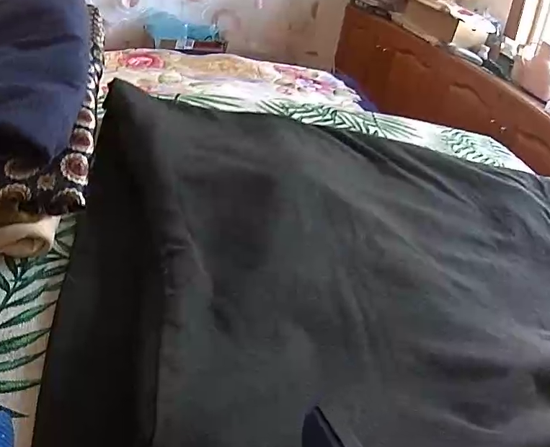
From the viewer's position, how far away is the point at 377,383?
6.51 inches

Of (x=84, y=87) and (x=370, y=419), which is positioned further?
(x=84, y=87)

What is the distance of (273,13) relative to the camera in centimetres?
200.4

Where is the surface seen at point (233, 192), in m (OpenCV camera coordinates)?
(-0.022, -0.016, 0.234)

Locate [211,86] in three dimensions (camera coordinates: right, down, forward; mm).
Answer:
(-158, -381, 1188)

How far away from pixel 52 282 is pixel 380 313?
146 millimetres

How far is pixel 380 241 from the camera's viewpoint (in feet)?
0.789

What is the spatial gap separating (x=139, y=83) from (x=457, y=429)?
113.6 centimetres

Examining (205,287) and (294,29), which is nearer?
(205,287)

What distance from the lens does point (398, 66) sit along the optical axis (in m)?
1.881

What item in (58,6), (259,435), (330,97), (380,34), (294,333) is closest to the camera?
(259,435)

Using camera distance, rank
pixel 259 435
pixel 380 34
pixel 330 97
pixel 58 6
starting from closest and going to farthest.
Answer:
1. pixel 259 435
2. pixel 58 6
3. pixel 330 97
4. pixel 380 34

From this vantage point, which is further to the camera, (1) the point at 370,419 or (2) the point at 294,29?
(2) the point at 294,29

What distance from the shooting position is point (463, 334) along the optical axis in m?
0.202

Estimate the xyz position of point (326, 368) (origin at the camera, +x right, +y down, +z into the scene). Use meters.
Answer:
(0.021, 0.054, 0.163)

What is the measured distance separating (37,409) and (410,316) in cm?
16.3

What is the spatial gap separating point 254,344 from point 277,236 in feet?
0.229

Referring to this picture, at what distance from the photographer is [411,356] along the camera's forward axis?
181 millimetres

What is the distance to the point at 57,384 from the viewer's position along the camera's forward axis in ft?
0.414

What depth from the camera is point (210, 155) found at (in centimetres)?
25.0

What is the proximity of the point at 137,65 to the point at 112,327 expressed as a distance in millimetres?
1213

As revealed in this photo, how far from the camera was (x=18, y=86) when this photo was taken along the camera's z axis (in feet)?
0.513

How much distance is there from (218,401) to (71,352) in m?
0.054
